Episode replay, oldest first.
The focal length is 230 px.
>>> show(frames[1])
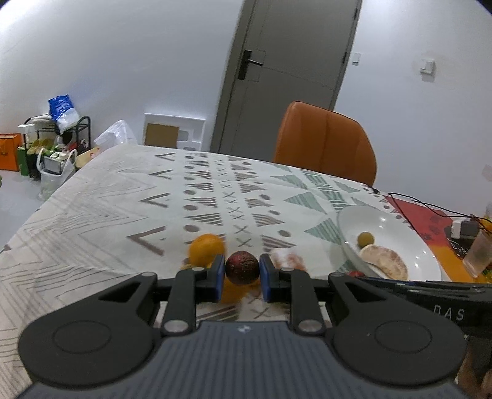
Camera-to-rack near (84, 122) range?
It's 136.5 cm away.
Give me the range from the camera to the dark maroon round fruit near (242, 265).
I'd estimate 13.6 cm.
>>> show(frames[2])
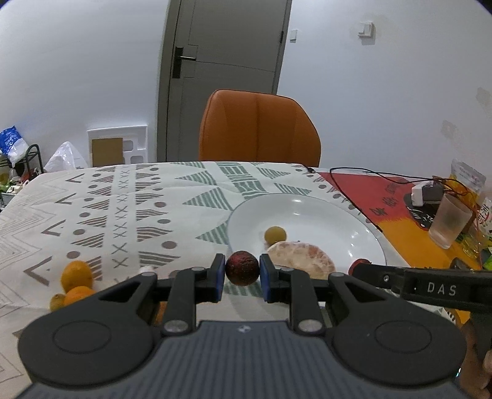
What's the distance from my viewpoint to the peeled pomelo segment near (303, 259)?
I'd say 25.6 cm.
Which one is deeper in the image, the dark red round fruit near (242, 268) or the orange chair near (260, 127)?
I'd go with the orange chair.
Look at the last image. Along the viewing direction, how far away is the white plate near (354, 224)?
It's about 31.1 cm away.
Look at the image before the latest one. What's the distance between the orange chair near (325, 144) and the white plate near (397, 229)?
It's about 54.2 cm.
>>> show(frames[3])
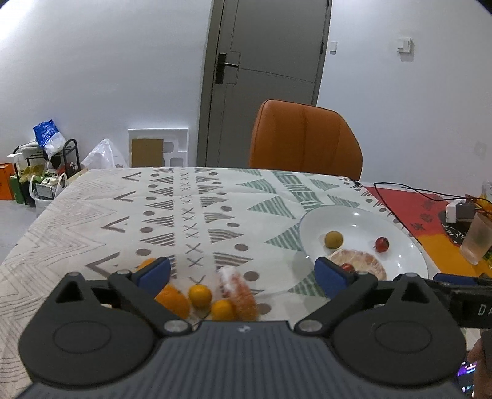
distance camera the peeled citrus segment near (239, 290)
That's 20.2 cm.
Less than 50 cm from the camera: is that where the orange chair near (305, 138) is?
no
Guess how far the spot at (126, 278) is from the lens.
Roughly 8.5 cm from the viewpoint.
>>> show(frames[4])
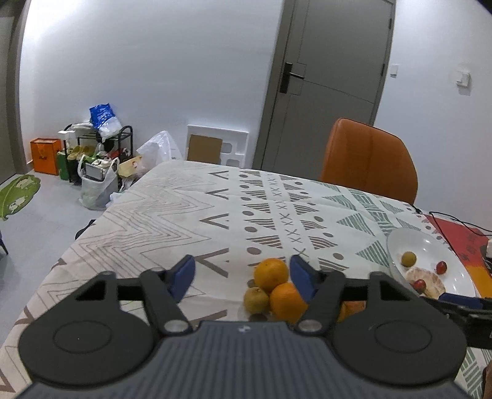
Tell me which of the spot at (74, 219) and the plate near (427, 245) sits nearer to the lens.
The plate near (427, 245), I think.
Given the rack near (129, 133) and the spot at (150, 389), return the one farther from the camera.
Looks like the rack near (129, 133).
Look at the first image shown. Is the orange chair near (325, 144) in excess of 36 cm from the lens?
yes
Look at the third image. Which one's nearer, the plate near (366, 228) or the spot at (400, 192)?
The plate near (366, 228) is in front.
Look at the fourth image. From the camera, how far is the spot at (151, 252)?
Approximately 25.3 cm.
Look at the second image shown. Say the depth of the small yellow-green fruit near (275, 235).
It's roughly 28.5 cm from the lens.
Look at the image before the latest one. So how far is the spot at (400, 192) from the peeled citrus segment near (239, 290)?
62.4 cm or so.
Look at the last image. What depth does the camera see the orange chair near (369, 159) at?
About 76.9 cm.
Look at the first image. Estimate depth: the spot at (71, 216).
Looks like 22.9 cm.
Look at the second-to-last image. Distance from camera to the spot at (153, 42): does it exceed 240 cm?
no
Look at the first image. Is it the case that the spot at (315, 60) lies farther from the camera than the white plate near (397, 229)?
yes
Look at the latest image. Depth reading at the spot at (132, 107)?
The depth is 152.0 cm.
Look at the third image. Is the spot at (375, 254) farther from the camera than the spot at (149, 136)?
no
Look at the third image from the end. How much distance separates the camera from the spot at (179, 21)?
The spot at (179, 21) sits about 112.1 cm away.
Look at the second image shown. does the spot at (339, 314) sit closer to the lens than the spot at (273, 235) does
yes
